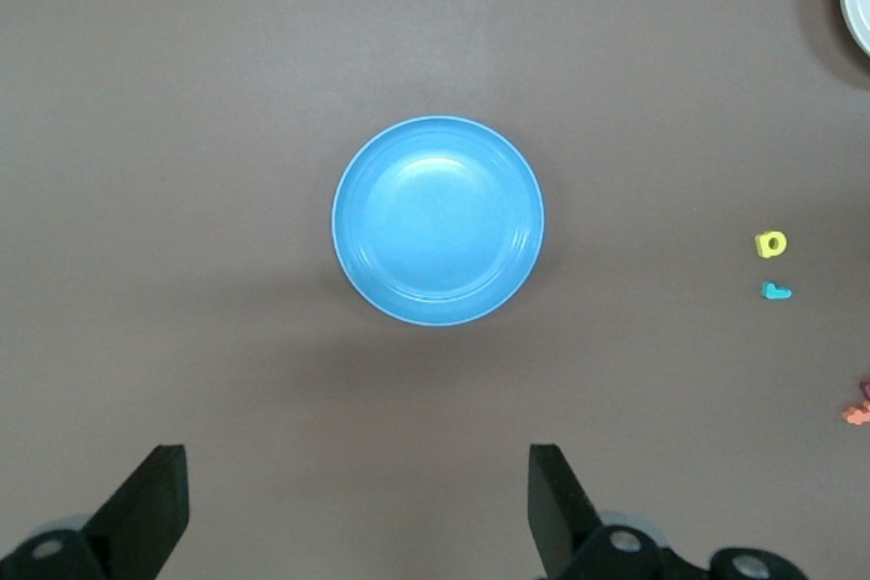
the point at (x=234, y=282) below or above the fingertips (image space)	above
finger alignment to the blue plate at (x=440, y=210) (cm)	right: 5.2, then up: 5.4
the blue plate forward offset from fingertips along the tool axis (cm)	40.0
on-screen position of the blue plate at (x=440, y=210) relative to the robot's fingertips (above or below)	above
